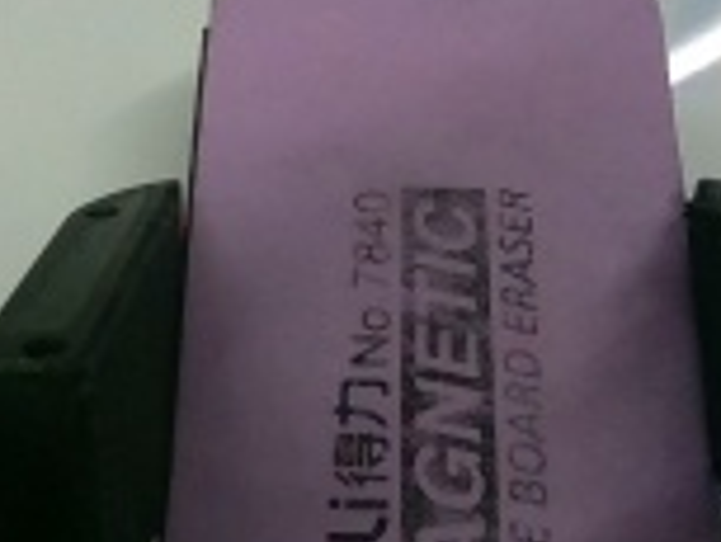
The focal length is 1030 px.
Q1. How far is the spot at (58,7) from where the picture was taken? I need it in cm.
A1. approx. 15.7 centimeters

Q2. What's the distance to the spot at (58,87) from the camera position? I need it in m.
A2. approx. 0.151 meters

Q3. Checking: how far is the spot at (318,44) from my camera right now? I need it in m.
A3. approx. 0.099 meters

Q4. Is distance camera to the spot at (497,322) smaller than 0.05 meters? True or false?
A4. false

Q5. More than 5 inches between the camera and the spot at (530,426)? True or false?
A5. false

